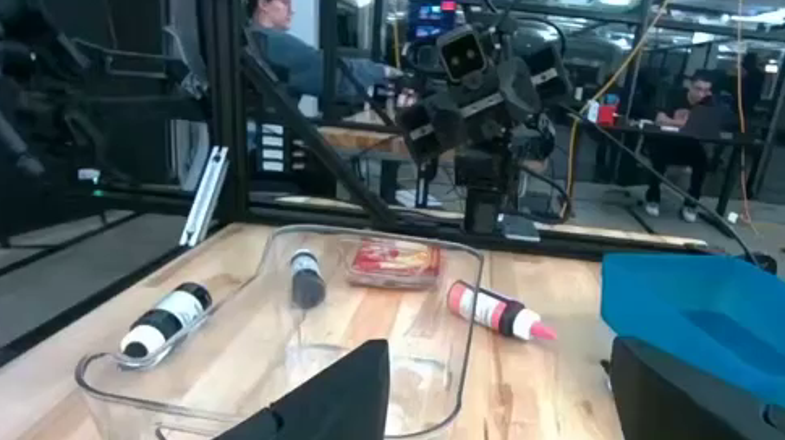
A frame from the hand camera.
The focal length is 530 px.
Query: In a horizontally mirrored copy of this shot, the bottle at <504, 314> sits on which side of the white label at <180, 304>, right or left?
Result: Left
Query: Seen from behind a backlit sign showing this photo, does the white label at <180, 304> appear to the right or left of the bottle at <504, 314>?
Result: Right
